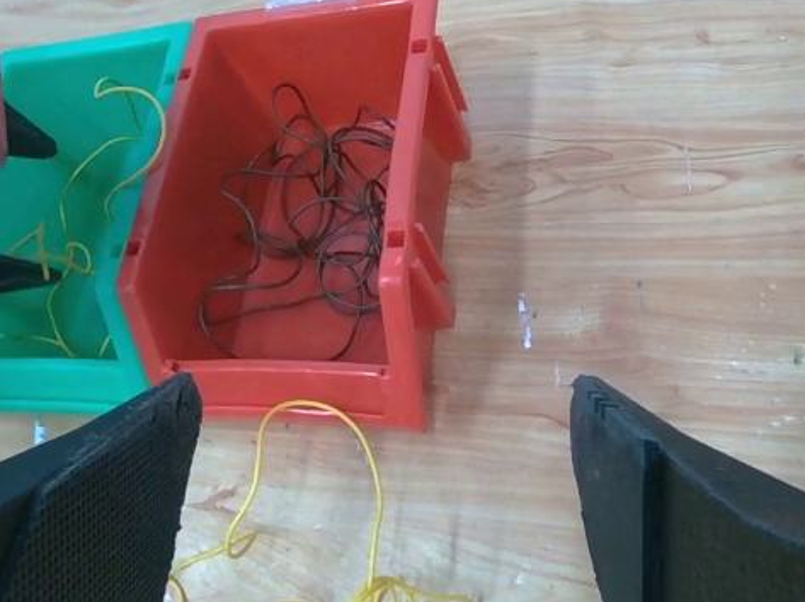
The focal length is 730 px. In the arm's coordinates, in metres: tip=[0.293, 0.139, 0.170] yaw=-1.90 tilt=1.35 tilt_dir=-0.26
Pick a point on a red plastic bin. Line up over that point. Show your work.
Red plastic bin: at (354, 50)
Where the gripper would land: (521, 528)
Gap right in the image ≈ -0.053 m
Gap up in the image ≈ 0.204 m
Image right, in the arm's axes = (cos(yaw), sin(yaw)) = (cos(-1.90), sin(-1.90)) = (-0.323, -0.946)
Image up, in the arm's axes = (-sin(yaw), cos(yaw)) = (0.946, -0.323)
Move = gap right × image right + gap up × image up = -0.053 × (-0.323, -0.946) + 0.204 × (0.946, -0.323) = (0.210, -0.016) m
Target = tip + move = (0.293, 0.139) + (0.210, -0.016) = (0.503, 0.123) m
Length of the move = √(0.210² + (-0.016)²) = 0.211 m
Already lined up (within 0.02 m)? 0.211 ≥ 0.02, so no
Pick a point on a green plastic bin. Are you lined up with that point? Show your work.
Green plastic bin: at (9, 373)
Where the gripper would land: (521, 528)
Gap right in the image ≈ -0.226 m
Gap up in the image ≈ 0.072 m
Image right, in the arm's axes = (cos(yaw), sin(yaw)) = (cos(-1.90), sin(-1.90)) = (-0.323, -0.946)
Image up, in the arm's axes = (-sin(yaw), cos(yaw)) = (0.946, -0.323)
Move = gap right × image right + gap up × image up = -0.226 × (-0.323, -0.946) + 0.072 × (0.946, -0.323) = (0.141, 0.191) m
Target = tip + move = (0.293, 0.139) + (0.141, 0.191) = (0.434, 0.330) m
Length of the move = √(0.141² + 0.191²) = 0.237 m
Lined up (within 0.02 m)? 0.237 ≥ 0.02, so no
